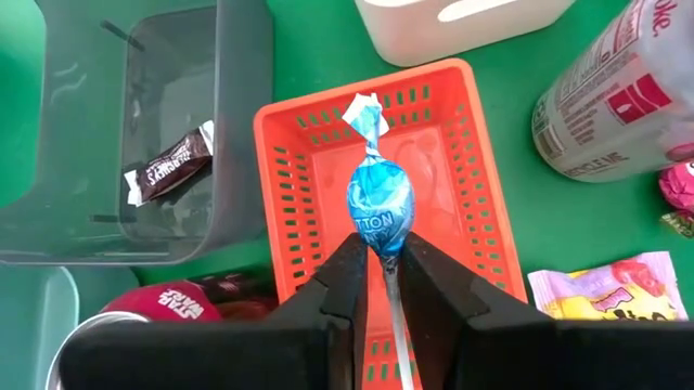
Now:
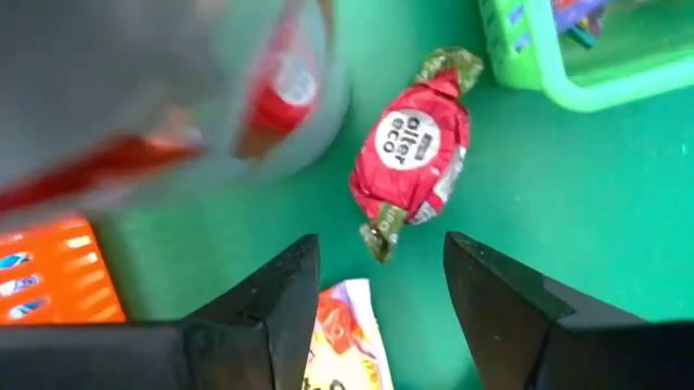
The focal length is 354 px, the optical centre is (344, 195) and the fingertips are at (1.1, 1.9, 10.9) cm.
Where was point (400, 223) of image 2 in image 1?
out of view
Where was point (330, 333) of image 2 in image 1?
[643, 284]
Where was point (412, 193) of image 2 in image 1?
out of view
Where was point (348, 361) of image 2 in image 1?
[663, 303]
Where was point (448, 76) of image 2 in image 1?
out of view
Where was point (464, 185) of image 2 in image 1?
out of view
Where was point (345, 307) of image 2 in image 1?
[651, 268]
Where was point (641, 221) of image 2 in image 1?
out of view
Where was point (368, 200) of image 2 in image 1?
[682, 196]
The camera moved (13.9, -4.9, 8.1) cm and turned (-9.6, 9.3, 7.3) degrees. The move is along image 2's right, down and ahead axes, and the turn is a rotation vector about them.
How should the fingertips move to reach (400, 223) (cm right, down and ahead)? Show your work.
Match in image 1: out of view, so can't triangulate
Depth by eye ≈ 11.2 cm
Right of the camera = (x − centre x) × depth ÷ focal length = (400 − 344) × 11.2 ÷ 354 = 1.8 cm
Down from the camera = (y − centre y) × depth ÷ focal length = (223 − 195) × 11.2 ÷ 354 = 0.9 cm
From the fingertips = (right, down, depth) − fingertips = (1.8, 0.9, 11.2) − (1.1, 1.9, 10.9) = (0.7, -1.0, 0.3) cm
Would the fingertips close on that exact spot? maybe
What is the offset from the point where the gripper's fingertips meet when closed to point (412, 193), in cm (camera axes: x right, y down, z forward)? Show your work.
Match in image 1: out of view, so can't triangulate
Depth by eye ≈ 11.3 cm
Right of the camera = (x − centre x) × depth ÷ focal length = (412 − 344) × 11.3 ÷ 354 = 2.2 cm
Down from the camera = (y − centre y) × depth ÷ focal length = (193 − 195) × 11.3 ÷ 354 = -0.1 cm
From the fingertips = (right, down, depth) − fingertips = (2.2, -0.1, 11.3) − (1.1, 1.9, 10.9) = (1.1, -2.0, 0.4) cm
Would the fingertips close on that exact spot? maybe
